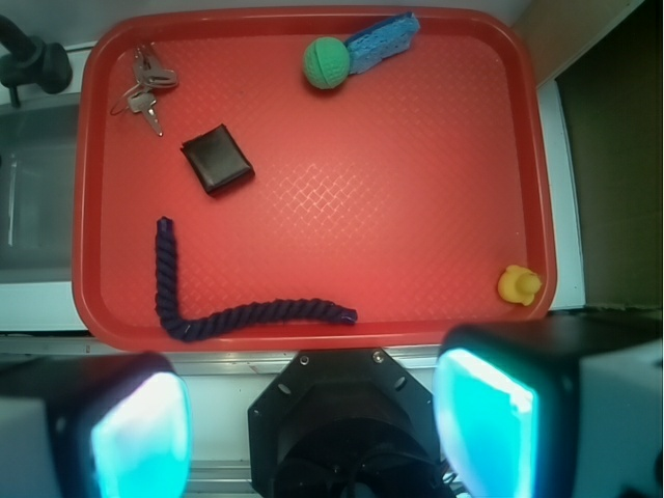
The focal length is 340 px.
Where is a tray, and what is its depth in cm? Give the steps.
Location: (397, 192)
Edge pixels: (76, 183), (546, 173)
Apparent span = √((546 - 76)² + (183 - 173)²) = 470 px
Physical span ≈ 40.8 cm
Depth = focal length × physical span / apparent span = 340 × 40.8 / 470 = 29.5 cm
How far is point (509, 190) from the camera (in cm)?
30.2
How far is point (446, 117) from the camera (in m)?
0.306
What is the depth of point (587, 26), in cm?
23.0
